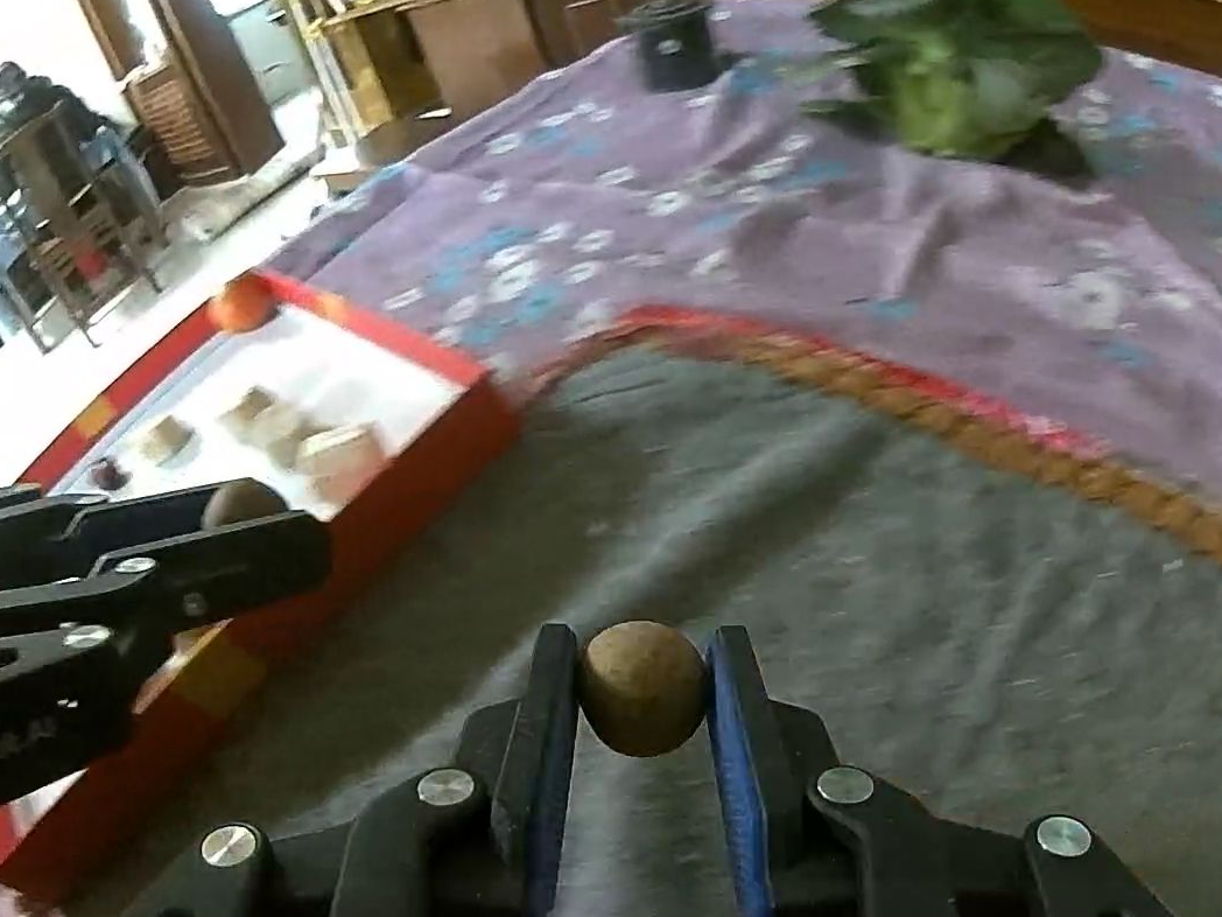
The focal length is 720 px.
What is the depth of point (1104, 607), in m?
0.162
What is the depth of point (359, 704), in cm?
19.7
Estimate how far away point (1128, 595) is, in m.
0.162
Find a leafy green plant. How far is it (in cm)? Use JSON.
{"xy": [961, 51], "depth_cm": 27.9}
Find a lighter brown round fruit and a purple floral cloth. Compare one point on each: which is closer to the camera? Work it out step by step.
Lighter brown round fruit: at (637, 672), depth ≈ 10.9 cm
Purple floral cloth: at (1181, 309), depth ≈ 20.7 cm
Depths: 10.9 < 20.7
Closer to the camera: lighter brown round fruit
